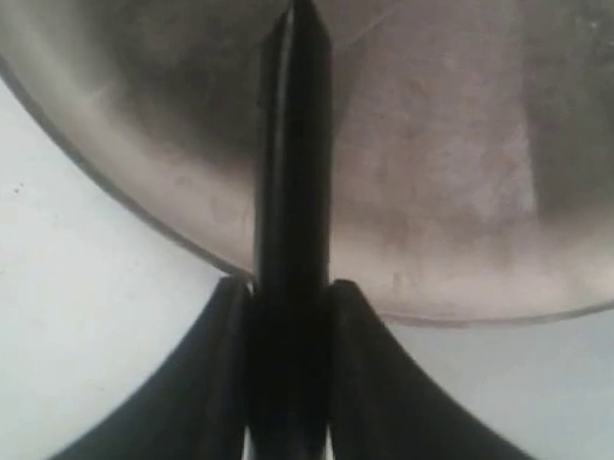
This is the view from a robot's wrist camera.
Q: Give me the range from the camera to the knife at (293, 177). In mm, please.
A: 122
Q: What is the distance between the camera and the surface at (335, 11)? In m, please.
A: 0.135
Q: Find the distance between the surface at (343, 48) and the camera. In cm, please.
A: 13.8
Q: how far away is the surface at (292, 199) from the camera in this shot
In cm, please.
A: 12.2
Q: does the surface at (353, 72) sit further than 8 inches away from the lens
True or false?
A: false
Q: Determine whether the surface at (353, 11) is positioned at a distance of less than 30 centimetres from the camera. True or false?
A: true
